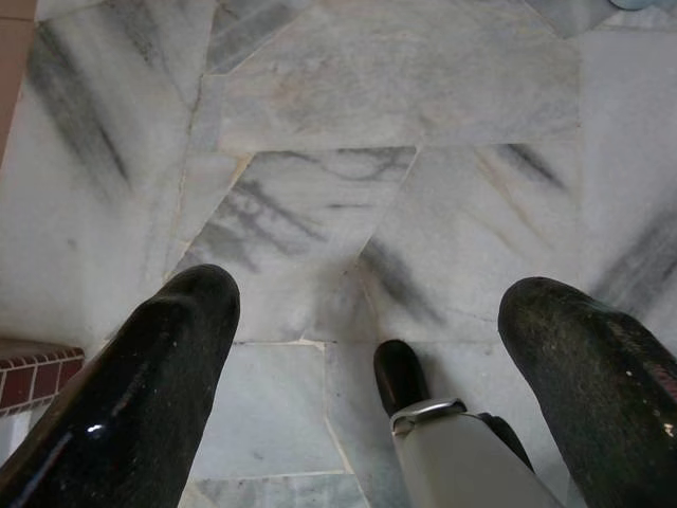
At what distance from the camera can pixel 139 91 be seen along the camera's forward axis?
0.727m

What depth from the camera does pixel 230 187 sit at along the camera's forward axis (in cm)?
70.3

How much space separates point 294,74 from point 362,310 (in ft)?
1.346

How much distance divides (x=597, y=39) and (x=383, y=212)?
45.7cm

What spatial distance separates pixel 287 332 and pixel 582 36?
27.00 inches

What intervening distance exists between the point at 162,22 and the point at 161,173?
0.882 ft

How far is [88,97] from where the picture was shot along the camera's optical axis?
73.0cm

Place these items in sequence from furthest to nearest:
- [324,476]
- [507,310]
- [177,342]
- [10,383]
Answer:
[324,476]
[10,383]
[507,310]
[177,342]

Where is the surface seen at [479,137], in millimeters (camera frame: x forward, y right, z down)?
(697, 219, -192)

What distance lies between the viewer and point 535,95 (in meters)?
0.701

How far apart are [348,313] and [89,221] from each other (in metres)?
0.455

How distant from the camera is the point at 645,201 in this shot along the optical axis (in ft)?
2.217

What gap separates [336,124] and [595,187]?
1.398ft

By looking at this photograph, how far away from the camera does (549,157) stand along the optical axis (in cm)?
68.9

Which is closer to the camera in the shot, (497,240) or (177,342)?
(177,342)

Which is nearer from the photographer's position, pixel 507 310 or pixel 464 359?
pixel 507 310

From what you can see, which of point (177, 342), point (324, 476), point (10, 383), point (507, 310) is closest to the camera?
point (177, 342)

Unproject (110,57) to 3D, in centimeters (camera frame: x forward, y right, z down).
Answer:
(73.5, -40.5, -34.1)

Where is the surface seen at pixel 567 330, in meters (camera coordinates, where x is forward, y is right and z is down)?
(0.077, 0.040, 0.014)

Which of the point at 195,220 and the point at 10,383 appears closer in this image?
the point at 10,383

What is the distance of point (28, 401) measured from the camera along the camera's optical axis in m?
0.543

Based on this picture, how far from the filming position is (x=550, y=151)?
69.0 centimetres

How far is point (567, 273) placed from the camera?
669mm
